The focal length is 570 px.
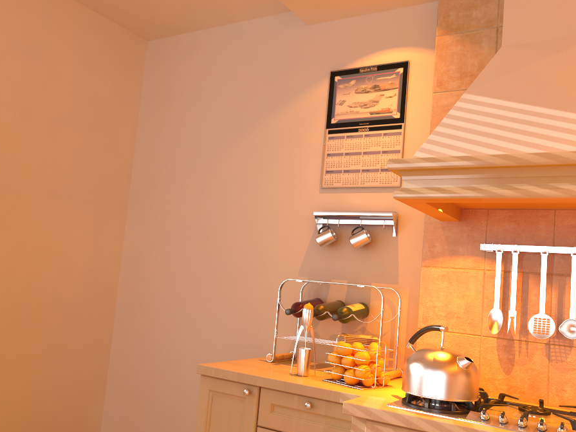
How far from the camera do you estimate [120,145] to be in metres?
3.50

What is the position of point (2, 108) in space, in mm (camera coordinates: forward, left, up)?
(2856, 1424, 535)

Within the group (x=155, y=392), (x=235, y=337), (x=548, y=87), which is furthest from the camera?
(x=155, y=392)

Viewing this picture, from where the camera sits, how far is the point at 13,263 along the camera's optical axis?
291 cm

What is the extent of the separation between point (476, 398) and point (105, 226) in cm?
240

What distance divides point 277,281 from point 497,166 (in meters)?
1.44

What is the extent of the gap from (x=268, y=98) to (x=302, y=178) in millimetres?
519

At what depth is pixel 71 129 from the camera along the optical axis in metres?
3.20

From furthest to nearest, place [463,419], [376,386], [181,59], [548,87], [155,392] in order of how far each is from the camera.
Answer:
[181,59]
[155,392]
[376,386]
[548,87]
[463,419]

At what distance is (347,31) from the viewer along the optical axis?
2.91 metres

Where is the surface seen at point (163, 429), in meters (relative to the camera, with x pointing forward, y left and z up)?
(3.14, 0.69, -1.18)

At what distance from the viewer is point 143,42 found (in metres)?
3.66

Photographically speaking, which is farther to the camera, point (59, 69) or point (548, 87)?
point (59, 69)

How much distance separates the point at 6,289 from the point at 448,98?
2.32 metres

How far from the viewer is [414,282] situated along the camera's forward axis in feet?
8.29

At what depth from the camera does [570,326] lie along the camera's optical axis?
6.67 ft

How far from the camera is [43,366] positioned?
3.06 meters

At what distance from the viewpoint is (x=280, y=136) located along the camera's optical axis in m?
3.03

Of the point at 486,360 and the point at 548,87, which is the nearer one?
the point at 548,87

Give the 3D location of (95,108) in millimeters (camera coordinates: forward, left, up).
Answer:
(3339, 1122, 626)

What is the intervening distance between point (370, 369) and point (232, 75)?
1.91 m

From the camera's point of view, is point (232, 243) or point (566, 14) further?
point (232, 243)

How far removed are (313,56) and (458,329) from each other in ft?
5.17
